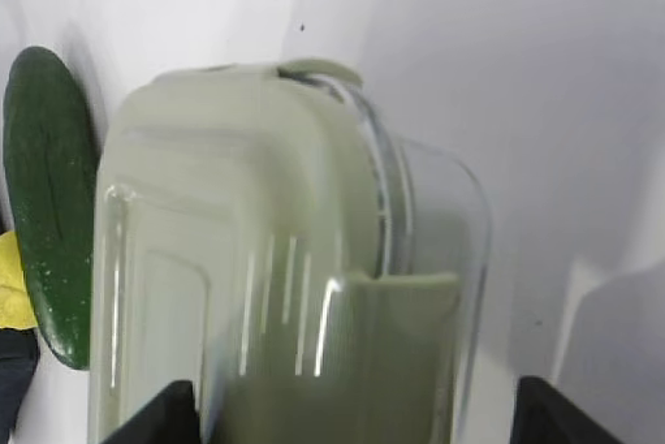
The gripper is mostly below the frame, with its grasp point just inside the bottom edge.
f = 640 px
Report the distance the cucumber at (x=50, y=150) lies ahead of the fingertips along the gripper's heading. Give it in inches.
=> 8.0 in
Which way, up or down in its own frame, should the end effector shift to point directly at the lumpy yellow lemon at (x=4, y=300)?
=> down
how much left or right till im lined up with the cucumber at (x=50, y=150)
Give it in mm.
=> 136 mm to the left
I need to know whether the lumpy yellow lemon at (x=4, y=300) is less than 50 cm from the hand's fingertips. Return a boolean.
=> true
